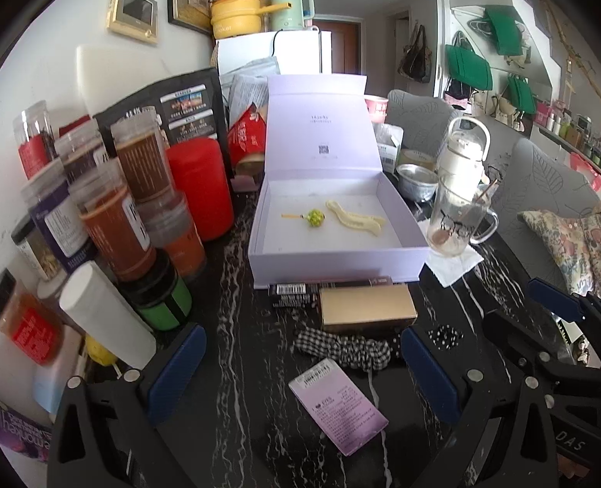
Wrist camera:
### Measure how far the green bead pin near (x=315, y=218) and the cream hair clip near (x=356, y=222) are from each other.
6.7 centimetres

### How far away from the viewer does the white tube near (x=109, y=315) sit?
16.3 centimetres

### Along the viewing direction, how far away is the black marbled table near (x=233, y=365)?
22.0 centimetres

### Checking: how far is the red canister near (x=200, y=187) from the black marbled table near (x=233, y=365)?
23.7 centimetres

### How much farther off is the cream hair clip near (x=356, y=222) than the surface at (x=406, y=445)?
22.5 centimetres

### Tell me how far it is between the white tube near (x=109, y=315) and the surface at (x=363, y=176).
44.9 centimetres

